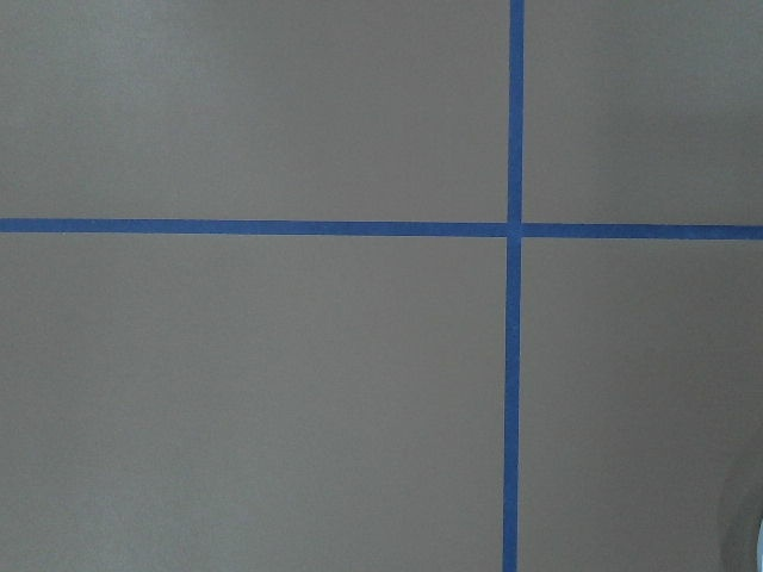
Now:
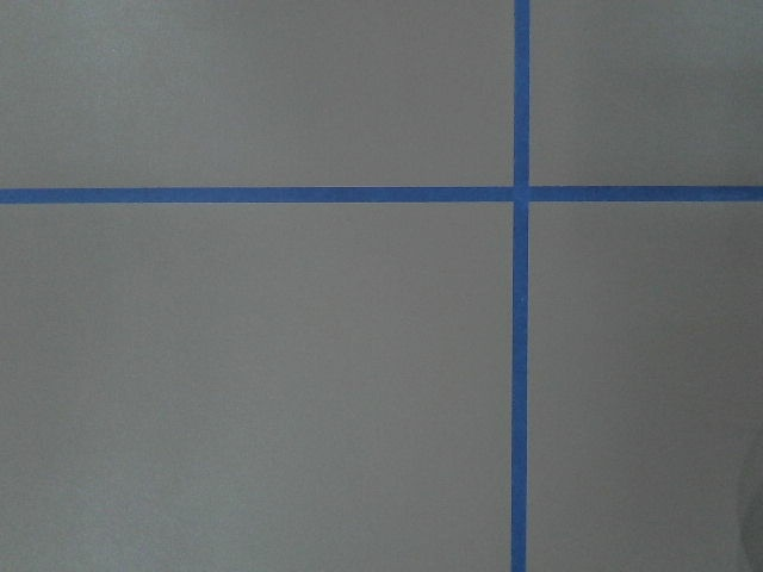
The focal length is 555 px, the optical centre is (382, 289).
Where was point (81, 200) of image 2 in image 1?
[107, 230]
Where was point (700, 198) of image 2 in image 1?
[682, 236]
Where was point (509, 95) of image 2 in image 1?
[504, 139]
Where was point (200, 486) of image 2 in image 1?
[210, 499]
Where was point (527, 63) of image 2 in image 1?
[520, 110]
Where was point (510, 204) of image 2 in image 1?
[504, 239]
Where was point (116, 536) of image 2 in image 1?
[130, 546]
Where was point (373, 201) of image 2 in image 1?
[377, 235]
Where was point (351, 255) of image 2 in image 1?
[355, 284]
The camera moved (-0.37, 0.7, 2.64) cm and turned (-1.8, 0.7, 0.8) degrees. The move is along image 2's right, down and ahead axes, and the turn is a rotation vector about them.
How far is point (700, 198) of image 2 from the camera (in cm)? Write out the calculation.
In image 1: (682, 236)
Lens distortion: small
Without the rotation = (682, 236) rotated by (1.8, -0.7, -0.8) degrees = (673, 215)
Disparity in x = 673 - 700 = -27 px
Pixels from centre = 673 - 382 = 291 px
Depth = (focal length * move right - pixels from centre * move ahead) / disparity = (555 * (-0.37) - 291 * 2.64) / (-27) = (-205.35 - 768.24) / (-27) = -973.59 / (-27) = 36.1 cm
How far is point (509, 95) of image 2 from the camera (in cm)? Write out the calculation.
In image 1: (504, 139)
Lens distortion: small
Without the rotation = (504, 139) rotated by (1.8, -0.7, -0.8) degrees = (496, 119)
Disparity in y = 119 - 95 = 24 px
Pixels from centre = 119 - 289 = -170 px
Depth = (focal length * move down - pixels from centre * move ahead) / disparity = (555 * 0.7 - (-170) * 2.64) / 24 = (388.5 - (-448.8)) / 24 = 837.3 / 24 = 34.9 cm
